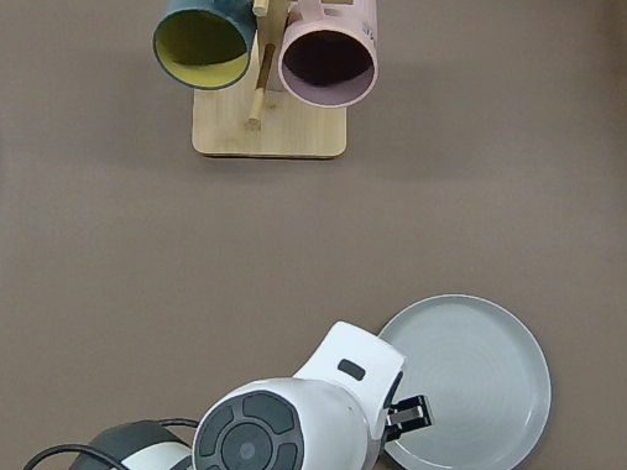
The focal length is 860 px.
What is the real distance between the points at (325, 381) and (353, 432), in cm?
5.0
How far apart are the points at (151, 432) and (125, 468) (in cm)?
3.6
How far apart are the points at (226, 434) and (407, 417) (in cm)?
25.9
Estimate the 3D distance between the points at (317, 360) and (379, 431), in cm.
7.0
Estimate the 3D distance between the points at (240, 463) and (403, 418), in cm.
25.8
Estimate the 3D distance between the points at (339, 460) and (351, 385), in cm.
9.5
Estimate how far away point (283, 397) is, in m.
0.53
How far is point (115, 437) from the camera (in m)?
0.59
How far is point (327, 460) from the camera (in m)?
0.53
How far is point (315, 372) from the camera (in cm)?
65.2
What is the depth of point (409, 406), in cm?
73.8
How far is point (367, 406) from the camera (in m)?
0.64
